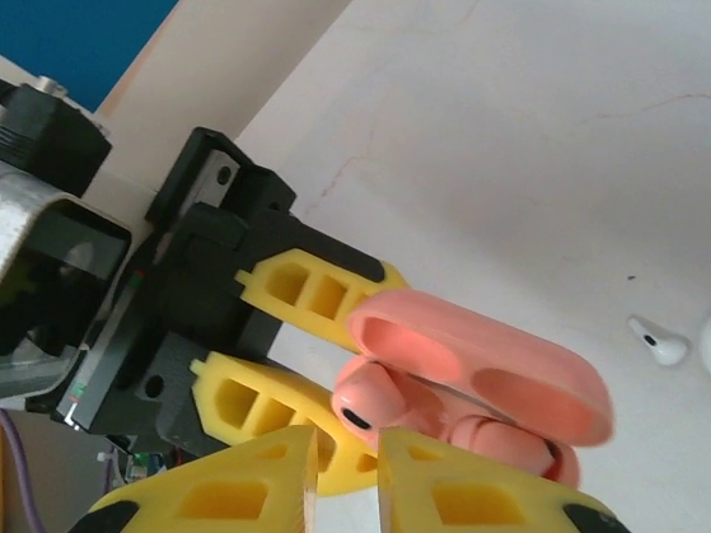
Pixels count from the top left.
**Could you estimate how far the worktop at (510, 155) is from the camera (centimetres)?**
Its depth is about 38.1 centimetres.

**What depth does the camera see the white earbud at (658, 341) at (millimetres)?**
268 millimetres.

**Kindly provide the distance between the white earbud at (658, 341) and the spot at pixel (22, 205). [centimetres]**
Approximately 29.1 centimetres.

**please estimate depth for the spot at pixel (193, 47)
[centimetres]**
Roughly 60.0 centimetres from the viewpoint.

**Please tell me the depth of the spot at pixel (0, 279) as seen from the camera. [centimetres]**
7.9 centimetres, roughly.

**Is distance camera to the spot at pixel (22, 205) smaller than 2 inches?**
no

